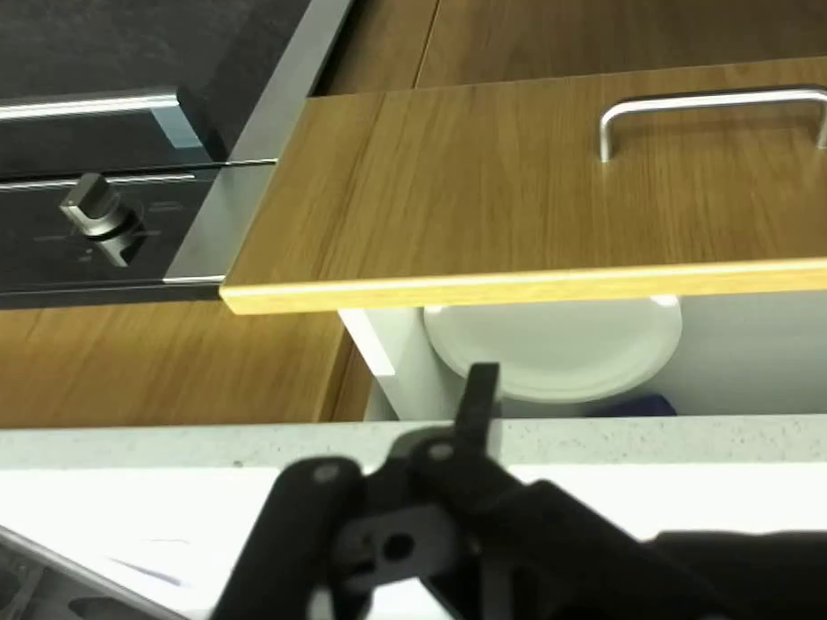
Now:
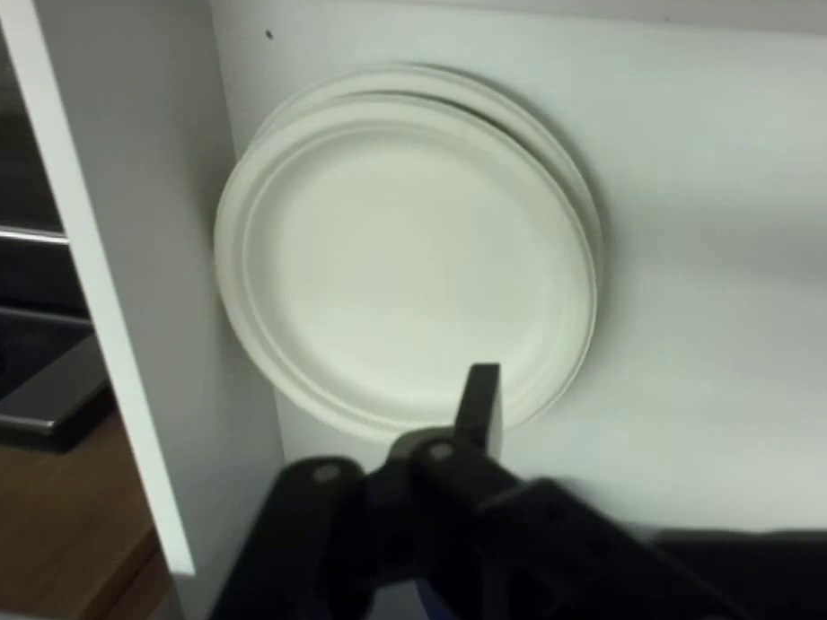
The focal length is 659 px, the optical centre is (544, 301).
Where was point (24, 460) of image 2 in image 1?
[214, 309]
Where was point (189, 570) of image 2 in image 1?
[390, 373]
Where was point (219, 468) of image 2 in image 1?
hidden
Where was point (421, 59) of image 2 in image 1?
out of view
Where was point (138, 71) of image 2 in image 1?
out of view
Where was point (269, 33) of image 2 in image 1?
out of view
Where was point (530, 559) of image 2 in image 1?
on the gripper
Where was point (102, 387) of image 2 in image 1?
hidden
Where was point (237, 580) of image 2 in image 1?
on the gripper
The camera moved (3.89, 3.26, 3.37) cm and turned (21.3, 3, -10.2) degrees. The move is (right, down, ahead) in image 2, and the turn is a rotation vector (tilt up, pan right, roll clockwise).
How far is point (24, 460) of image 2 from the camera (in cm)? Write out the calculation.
In image 1: (214, 309)
Lens distortion: small
Without the rotation = (214, 309) rotated by (-21.3, -3, 10.2) degrees = (129, 500)
Shift in x = 129 - 24 = 105 px
Pixels from centre = 129 - 544 = -415 px
Depth = (focal length * move right - pixels from centre * move ahead) / shift = (659 * 3.89 - (-415) * 3.37) / 105 = (2563.51 - (-1398.55)) / 105 = 3962.06 / 105 = 37.7 cm
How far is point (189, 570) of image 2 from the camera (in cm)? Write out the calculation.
In image 1: (390, 373)
Lens distortion: small
Without the rotation = (390, 373) rotated by (-21.3, -3, 10.2) degrees = (298, 609)
Shift in x = 298 - 189 = 109 px
Pixels from centre = 298 - 544 = -246 px
Depth = (focal length * move right - pixels from centre * move ahead) / shift = (659 * 3.89 - (-246) * 3.37) / 109 = (2563.51 - (-829.02)) / 109 = 3392.53 / 109 = 31.1 cm
